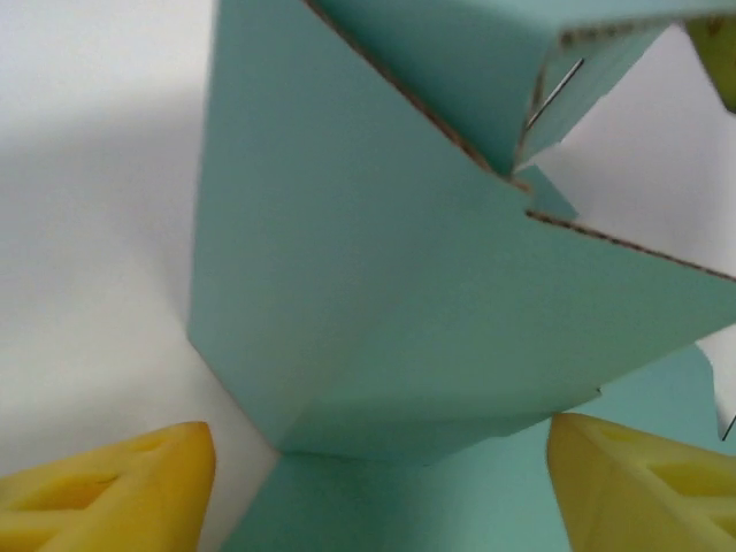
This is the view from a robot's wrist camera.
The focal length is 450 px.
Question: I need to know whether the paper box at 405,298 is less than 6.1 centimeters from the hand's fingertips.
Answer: Yep.

